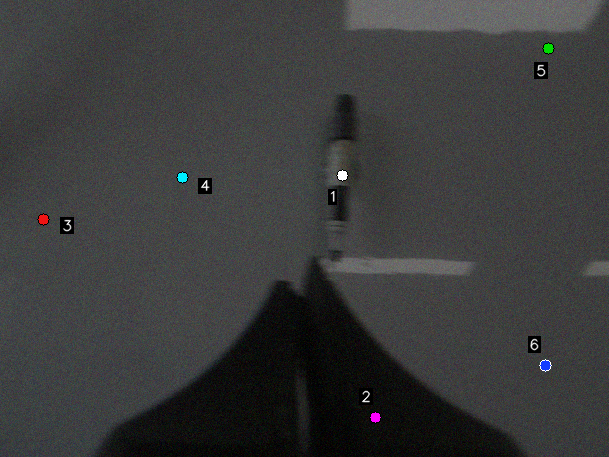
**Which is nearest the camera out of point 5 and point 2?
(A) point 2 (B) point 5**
A

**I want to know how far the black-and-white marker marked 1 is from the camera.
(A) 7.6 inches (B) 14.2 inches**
B

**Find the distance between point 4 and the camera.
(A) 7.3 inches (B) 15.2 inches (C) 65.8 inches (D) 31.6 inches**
B

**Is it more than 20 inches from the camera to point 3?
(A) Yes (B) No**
B

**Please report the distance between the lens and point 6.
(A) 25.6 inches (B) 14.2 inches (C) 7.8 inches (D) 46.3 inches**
B

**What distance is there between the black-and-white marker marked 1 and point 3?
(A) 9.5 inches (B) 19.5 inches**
A

